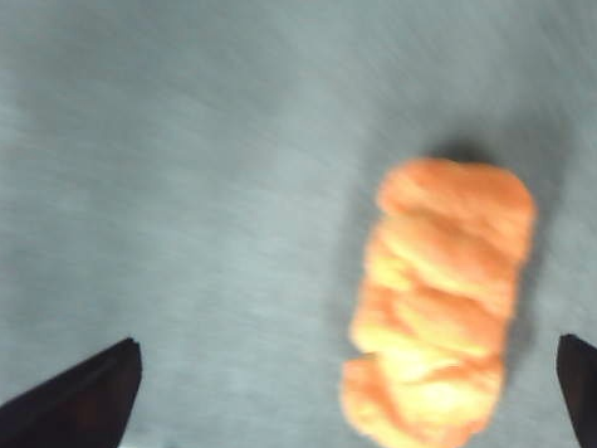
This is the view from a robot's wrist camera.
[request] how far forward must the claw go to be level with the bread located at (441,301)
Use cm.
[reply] 7.8
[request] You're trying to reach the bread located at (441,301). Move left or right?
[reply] right
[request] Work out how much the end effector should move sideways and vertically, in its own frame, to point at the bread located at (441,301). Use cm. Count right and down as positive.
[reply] [3.3, 3.1]
